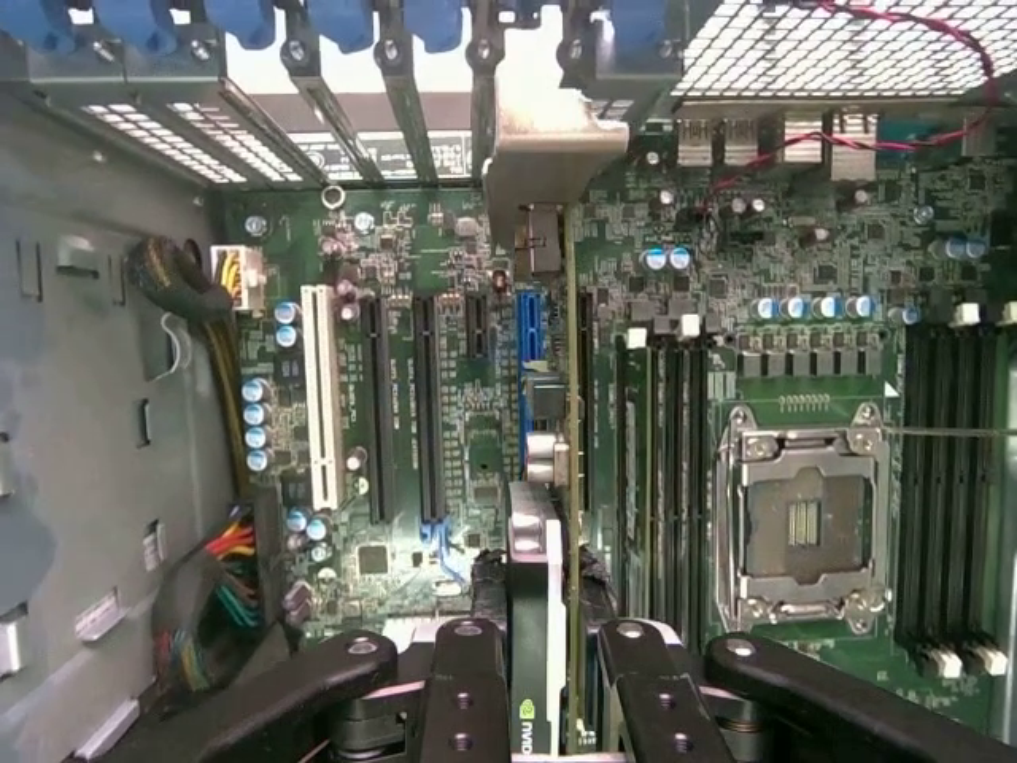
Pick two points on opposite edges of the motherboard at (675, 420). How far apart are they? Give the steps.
Physical span: about 31.7 cm
Edge pixels: (244, 390), (999, 444)
Span in the image = sqrt((999 - 244)^2 + (444 - 390)^2) = 757 px
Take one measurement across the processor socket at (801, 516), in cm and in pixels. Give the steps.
Physical span: about 8.3 cm
Edge pixels: (800, 427), (803, 619)
Span in the image = sqrt((803 - 800)^2 + (619 - 427)^2) = 192 px
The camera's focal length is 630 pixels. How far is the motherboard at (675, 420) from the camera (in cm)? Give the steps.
Distance = focal length * physical span / span in the image = 630 * 31.7 / 757 = 26.4 cm
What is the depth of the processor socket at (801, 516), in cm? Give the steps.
Distance = focal length * physical span / span in the image = 630 * 8.3 / 192 = 27.2 cm
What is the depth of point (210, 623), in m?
0.206
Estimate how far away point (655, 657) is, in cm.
9.9
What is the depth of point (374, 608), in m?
0.259
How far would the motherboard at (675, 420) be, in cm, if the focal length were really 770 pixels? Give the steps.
Distance = focal length * physical span / span in the image = 770 * 31.7 / 757 = 32.2 cm
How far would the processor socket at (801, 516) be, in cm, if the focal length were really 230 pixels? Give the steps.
Distance = focal length * physical span / span in the image = 230 * 8.3 / 192 = 9.9 cm
